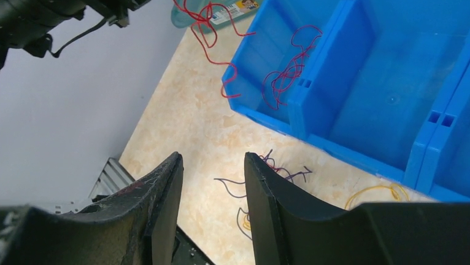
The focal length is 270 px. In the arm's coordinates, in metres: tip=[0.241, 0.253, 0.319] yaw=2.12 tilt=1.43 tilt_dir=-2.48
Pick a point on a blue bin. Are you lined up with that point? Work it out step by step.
Blue bin: pixel (383, 75)
Going straight down, the gripper lands at: (351, 223)
Error right in the picture ≈ 0.097 m
Error up in the picture ≈ 0.200 m
Picture right, in the arm's axes = (cos(yaw), sin(yaw)) = (cos(2.12), sin(2.12)) = (-0.522, 0.853)
Picture up, in the arm's axes = (-sin(yaw), cos(yaw)) = (-0.853, -0.522)
Move = error right × picture right + error up × picture up = 0.097 × (-0.522, 0.853) + 0.200 × (-0.853, -0.522) = (-0.221, -0.022) m
Target = tip + move = (0.241, 0.253) + (-0.221, -0.022) = (0.020, 0.231) m
Length of the move = √((-0.221)² + (-0.022)²) = 0.222 m
Lined up (within 0.02 m)? 0.222 ≥ 0.02, so no
